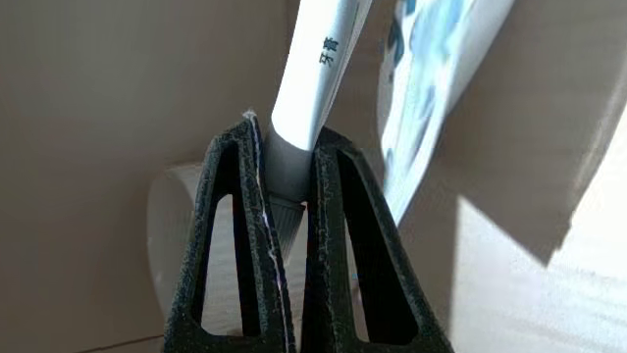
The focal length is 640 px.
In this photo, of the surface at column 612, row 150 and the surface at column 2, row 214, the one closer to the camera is the surface at column 612, row 150.
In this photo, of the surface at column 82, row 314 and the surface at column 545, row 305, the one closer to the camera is the surface at column 545, row 305.
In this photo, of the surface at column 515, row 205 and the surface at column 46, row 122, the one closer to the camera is the surface at column 515, row 205.
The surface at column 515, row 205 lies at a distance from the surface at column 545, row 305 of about 4.1 centimeters.
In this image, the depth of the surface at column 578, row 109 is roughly 25.2 centimeters.
